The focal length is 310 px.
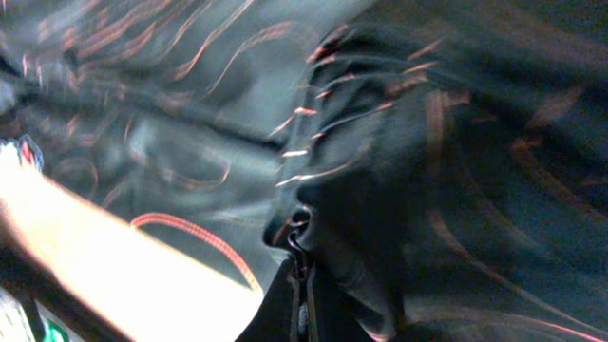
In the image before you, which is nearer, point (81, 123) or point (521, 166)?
point (521, 166)

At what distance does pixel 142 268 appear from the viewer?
7.68 inches

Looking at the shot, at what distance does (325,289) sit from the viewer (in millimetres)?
72

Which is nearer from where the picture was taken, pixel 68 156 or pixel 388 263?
pixel 388 263

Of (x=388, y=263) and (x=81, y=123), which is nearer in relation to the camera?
(x=388, y=263)

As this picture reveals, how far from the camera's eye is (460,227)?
9.1 cm

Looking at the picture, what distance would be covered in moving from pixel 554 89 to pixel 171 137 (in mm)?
133

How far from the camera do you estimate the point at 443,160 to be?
87mm

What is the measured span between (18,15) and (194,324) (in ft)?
0.617

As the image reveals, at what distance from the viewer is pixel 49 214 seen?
0.240 m

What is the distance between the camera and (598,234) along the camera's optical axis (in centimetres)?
7.7

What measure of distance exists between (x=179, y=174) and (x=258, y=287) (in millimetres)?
64

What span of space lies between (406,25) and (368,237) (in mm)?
65

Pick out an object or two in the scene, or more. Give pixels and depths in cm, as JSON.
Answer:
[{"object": "jersey", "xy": [313, 204], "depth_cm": 10.6}]

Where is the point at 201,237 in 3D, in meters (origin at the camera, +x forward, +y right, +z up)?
(0.151, -0.049, -0.033)

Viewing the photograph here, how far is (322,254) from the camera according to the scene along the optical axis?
0.342 feet

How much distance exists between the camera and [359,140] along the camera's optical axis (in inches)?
3.76

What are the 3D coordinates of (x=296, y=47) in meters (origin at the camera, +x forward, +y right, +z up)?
(0.096, -0.001, 0.038)
